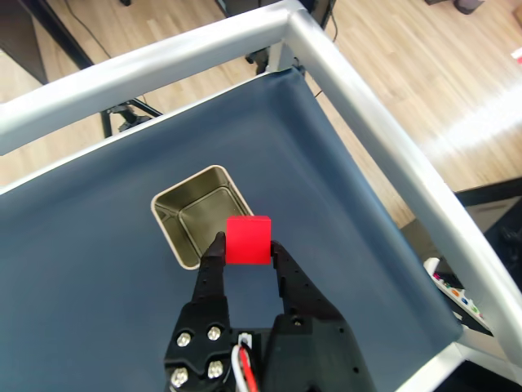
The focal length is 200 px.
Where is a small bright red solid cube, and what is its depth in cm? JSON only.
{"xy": [249, 233], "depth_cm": 14.4}
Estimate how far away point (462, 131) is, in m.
1.159
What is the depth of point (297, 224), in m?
0.282
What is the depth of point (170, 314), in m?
0.229
